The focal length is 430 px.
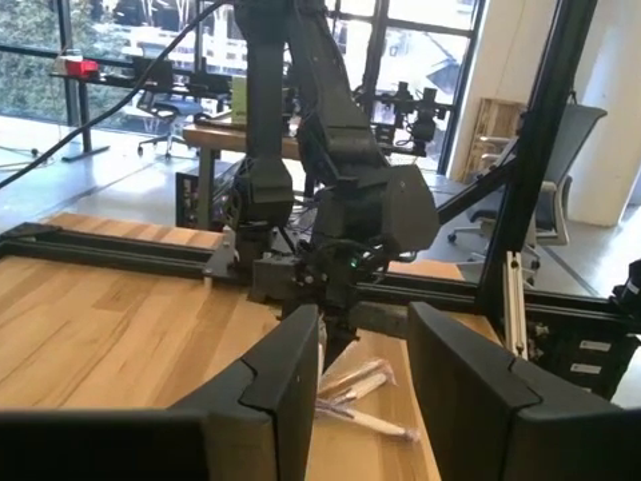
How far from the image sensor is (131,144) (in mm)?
4687

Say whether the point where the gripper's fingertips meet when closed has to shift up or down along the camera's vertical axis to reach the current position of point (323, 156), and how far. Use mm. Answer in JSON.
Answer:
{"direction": "up", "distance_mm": 100}

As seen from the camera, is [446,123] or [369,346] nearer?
[369,346]

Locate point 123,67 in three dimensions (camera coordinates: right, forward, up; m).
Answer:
(-1.749, 3.860, 1.536)

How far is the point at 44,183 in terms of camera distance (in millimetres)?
3437

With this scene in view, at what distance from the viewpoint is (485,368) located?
0.070 meters

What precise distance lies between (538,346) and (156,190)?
11.364 ft

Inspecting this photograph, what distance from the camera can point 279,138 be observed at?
1.911 ft

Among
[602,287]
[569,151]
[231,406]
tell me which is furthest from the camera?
[602,287]

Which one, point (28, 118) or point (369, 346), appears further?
point (28, 118)

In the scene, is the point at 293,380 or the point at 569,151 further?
the point at 569,151

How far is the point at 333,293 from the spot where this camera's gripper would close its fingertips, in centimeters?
28.8

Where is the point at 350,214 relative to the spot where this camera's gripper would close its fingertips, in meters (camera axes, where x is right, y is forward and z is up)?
(0.016, 0.286, 0.044)

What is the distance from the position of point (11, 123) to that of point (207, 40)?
2.537 metres

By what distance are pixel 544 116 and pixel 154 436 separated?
60.9 centimetres

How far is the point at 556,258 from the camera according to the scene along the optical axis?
3262 millimetres

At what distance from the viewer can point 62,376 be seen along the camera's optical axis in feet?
1.412

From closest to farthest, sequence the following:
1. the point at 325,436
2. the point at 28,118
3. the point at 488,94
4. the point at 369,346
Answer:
the point at 325,436 < the point at 369,346 < the point at 488,94 < the point at 28,118

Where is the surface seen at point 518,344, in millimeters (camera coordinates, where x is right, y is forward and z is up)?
(258, 555, -135)

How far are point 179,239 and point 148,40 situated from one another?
399.6cm

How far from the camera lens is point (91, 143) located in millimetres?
4580

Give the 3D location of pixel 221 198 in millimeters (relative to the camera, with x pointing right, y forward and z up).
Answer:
(-474, 2076, 200)

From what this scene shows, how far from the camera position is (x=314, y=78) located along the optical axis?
443 millimetres

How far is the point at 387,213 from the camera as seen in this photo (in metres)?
0.367

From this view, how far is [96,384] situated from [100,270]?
10.10 inches

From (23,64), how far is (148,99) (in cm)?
127.8

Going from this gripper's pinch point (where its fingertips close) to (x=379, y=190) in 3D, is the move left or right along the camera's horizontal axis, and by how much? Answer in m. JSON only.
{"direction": "right", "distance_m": 0.041}
